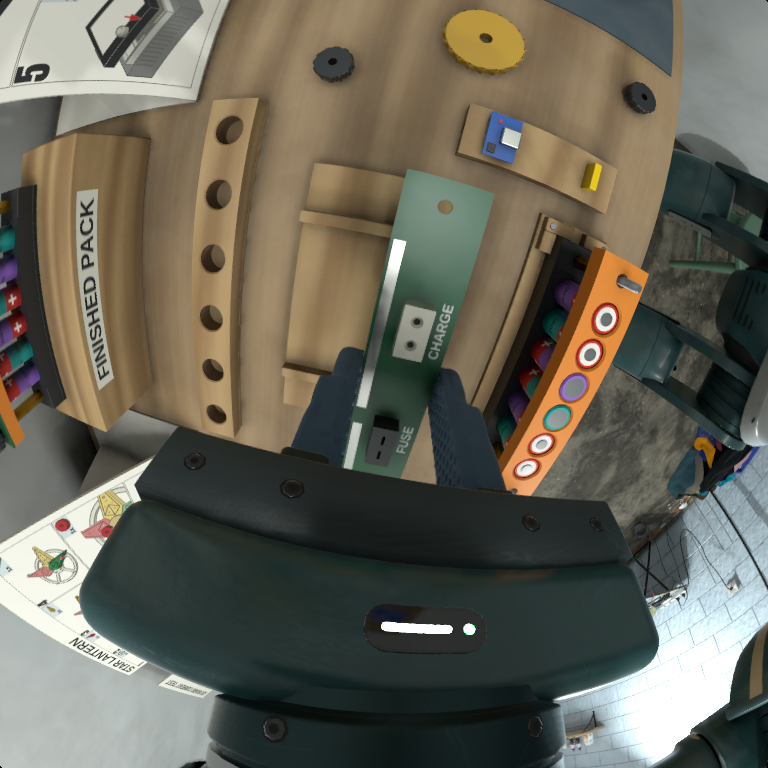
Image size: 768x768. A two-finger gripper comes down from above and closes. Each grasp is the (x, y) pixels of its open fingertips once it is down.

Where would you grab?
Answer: [[302, 83], [370, 55]]

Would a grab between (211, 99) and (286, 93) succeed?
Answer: No

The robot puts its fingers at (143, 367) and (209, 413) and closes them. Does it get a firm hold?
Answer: No

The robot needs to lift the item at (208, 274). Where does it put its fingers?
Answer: [[189, 280], [254, 290]]

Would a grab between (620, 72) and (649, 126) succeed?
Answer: Yes

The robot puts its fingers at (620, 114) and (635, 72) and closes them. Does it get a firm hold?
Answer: Yes

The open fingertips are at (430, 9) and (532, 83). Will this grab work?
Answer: Yes

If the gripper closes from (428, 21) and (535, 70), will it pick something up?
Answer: Yes

